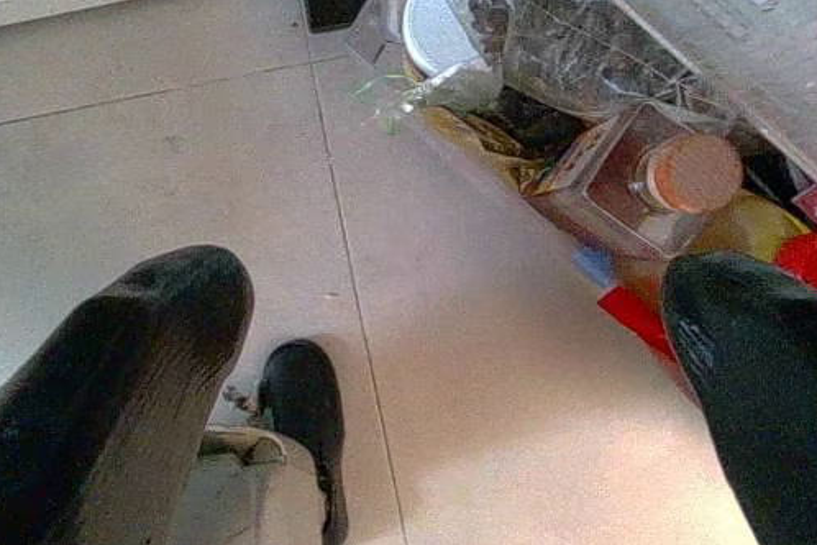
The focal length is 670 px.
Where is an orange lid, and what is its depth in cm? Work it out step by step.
Pixel: (696, 168)
Edge pixels: (647, 173), (742, 173)
Apparent span = 742 - 647 = 95 px
Physical span ≈ 5.6 cm
Depth = focal length × physical span / apparent span = 670 × 5.6 / 95 = 39.5 cm
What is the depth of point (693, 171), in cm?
40.0
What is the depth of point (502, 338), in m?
0.65
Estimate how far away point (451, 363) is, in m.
0.65
